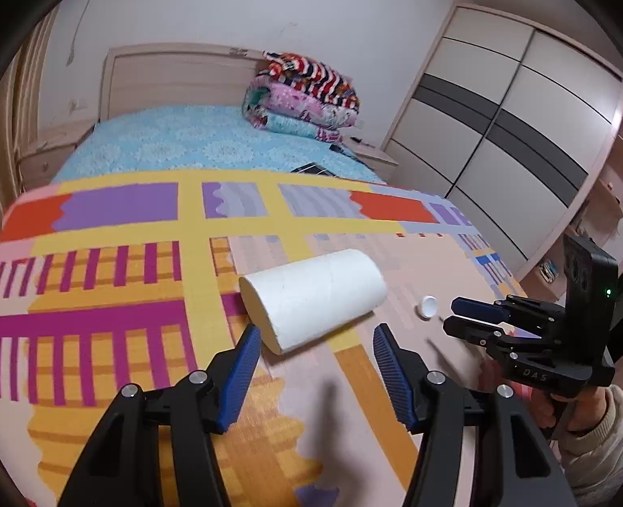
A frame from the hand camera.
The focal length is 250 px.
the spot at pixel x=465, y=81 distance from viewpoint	1351 mm
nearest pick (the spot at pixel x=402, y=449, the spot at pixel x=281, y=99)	The spot at pixel x=402, y=449
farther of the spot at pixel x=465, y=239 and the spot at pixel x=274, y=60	The spot at pixel x=274, y=60
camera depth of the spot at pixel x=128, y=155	704 mm
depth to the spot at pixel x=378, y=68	1571 mm
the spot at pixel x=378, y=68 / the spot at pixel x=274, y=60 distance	992 mm
